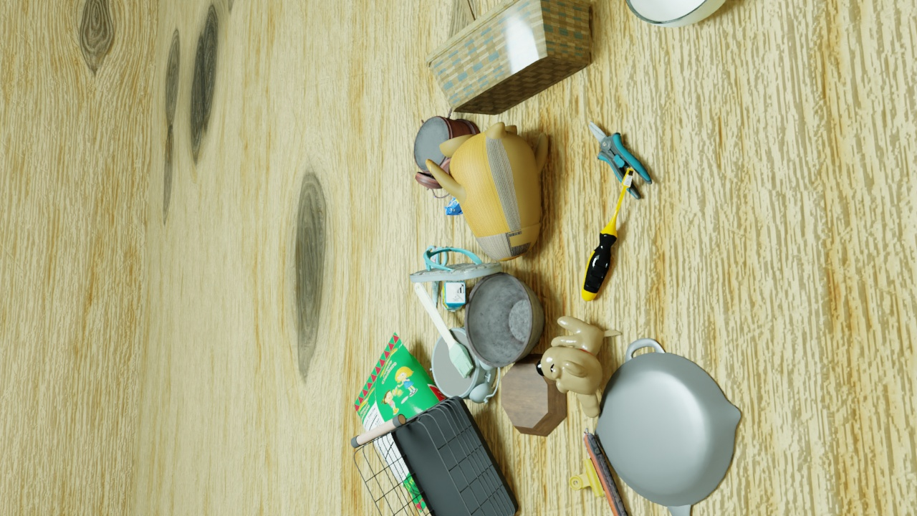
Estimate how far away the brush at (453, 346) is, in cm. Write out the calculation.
Opposite edges: (421, 283), (469, 376)
True span parallel to the image plane ≈ 17.9 cm
Span in pixels = √((469 − 421)² + (376 − 283)²) = 105 px
Focal length ≈ 660 px
Depth = focal length × true span / span in pixels = 660 × 17.9 / 105 = 112.5 cm
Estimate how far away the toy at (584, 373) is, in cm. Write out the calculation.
Opposite edges: (613, 329), (587, 417)
True span parallel to the image plane ≈ 12.6 cm
Span in pixels = √((613 − 587)² + (417 − 329)²) = 92 px
Depth = focal length × true span / span in pixels = 660 × 12.6 / 92 = 90.4 cm
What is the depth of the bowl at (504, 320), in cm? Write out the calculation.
Opposite edges: (501, 272), (501, 367)
True span parallel to the image plane ≈ 14.8 cm
Span in pixels = 367 − 272 = 95 px
Depth = focal length × true span / span in pixels = 660 × 14.8 / 95 = 102.8 cm
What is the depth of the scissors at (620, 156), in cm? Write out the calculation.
Opposite edges: (589, 123), (640, 196)
True span parallel to the image plane ≈ 12.6 cm
Span in pixels = √((640 − 589)² + (196 − 123)²) = 89 px
Depth = focal length × true span / span in pixels = 660 × 12.6 / 89 = 93.4 cm
